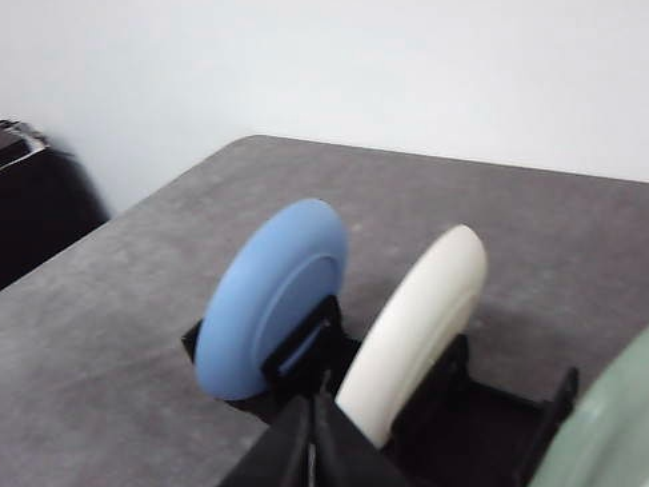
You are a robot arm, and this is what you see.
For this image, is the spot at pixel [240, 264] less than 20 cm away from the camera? No
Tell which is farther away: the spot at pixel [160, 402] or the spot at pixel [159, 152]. The spot at pixel [159, 152]
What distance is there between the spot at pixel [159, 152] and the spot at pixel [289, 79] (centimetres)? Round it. ~52 cm
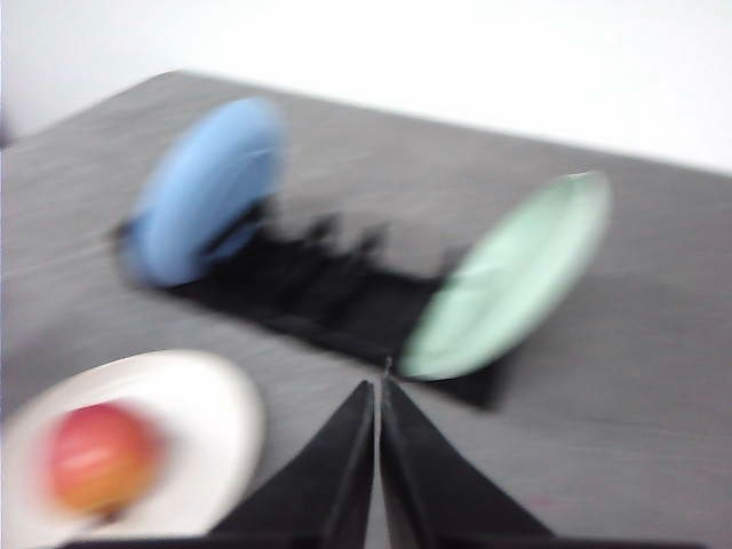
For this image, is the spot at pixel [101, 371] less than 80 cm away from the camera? Yes
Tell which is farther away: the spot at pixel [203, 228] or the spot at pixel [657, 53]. The spot at pixel [657, 53]
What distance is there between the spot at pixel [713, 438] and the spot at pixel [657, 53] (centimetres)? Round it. ~47 cm
